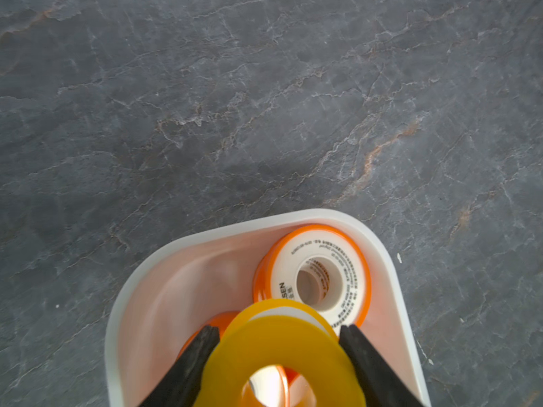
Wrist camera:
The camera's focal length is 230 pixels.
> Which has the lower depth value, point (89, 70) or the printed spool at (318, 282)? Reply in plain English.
Pretty sure it's the printed spool at (318, 282).
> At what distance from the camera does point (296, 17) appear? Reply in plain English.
23.1 cm or so.
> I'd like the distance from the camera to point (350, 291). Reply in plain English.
Somewhere near 14.5 cm.
